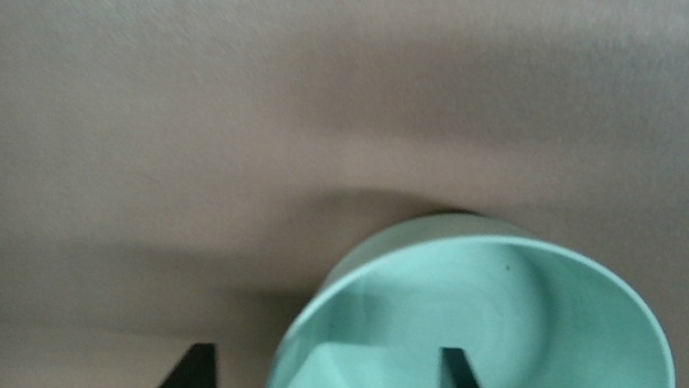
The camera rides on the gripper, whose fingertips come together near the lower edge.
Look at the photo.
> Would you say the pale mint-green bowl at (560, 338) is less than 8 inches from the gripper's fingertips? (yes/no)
Yes
